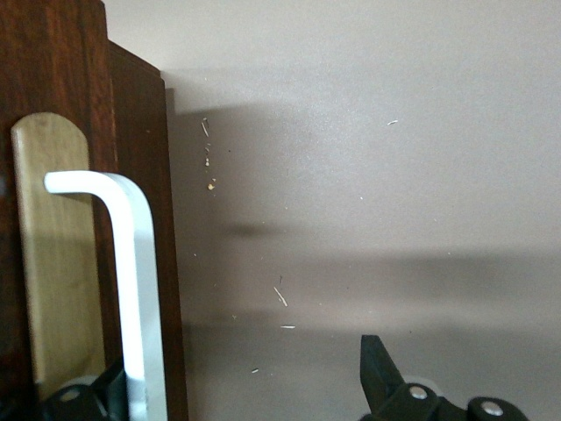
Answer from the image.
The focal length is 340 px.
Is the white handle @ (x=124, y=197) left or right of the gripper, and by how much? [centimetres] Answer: left: 4.3 cm
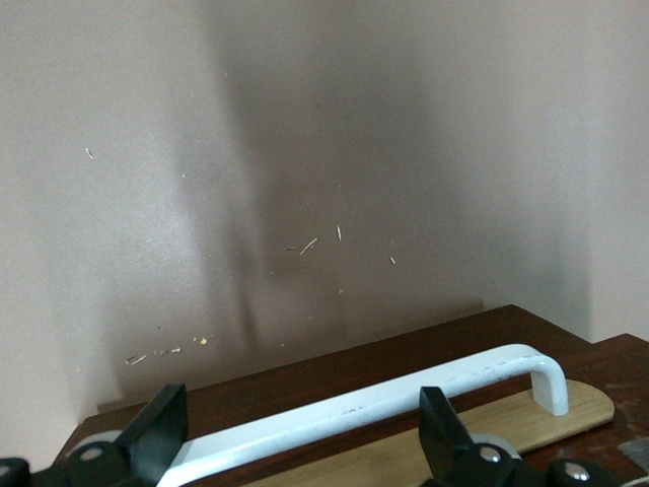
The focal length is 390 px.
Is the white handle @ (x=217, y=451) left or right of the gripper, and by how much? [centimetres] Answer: left: 3.2 cm
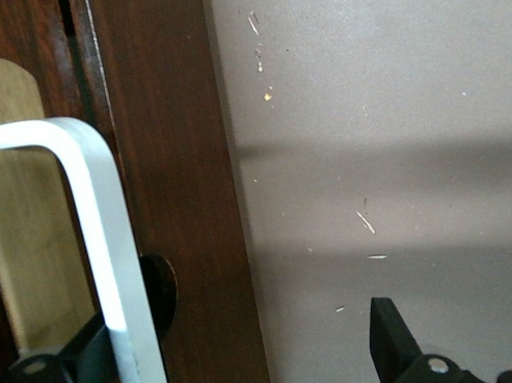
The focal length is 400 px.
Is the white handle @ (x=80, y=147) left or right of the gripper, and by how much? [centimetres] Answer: left: 4.6 cm
